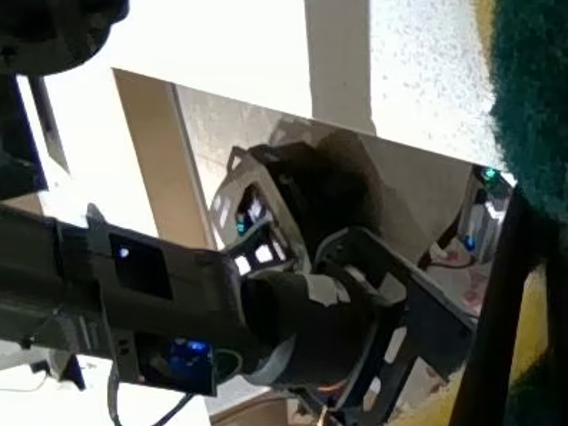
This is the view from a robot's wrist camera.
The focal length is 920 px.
In this picture, how far from the camera is the spot at pixel (401,89)? Report lengths in mm.
Answer:
around 567 millimetres
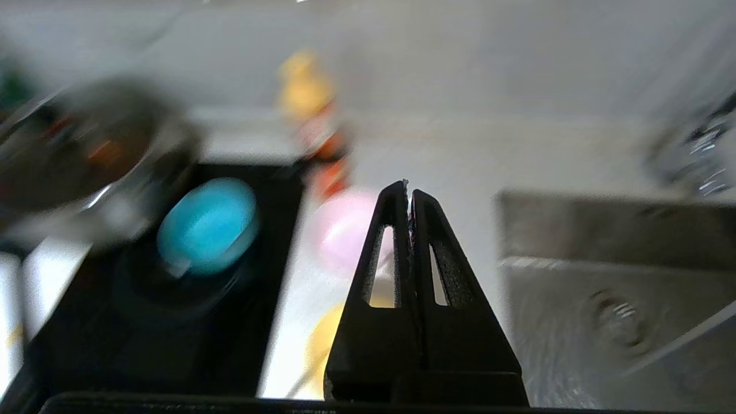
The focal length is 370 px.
In this picture, how far from the camera is the spot at pixel (97,335)? Report lengths in mm.
Answer:
around 506 millimetres
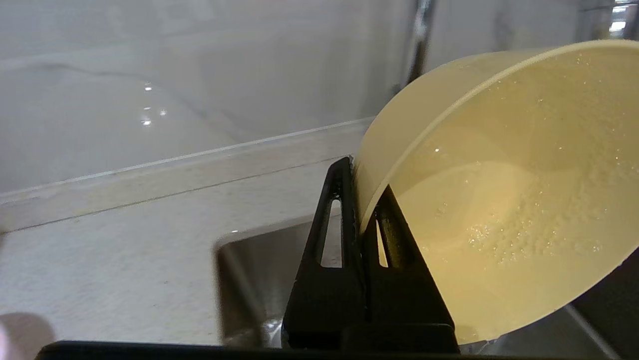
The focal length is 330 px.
In this picture, how far from the camera is the spot at pixel (114,270)? Report lengths in mm.
Answer:
around 354 millimetres
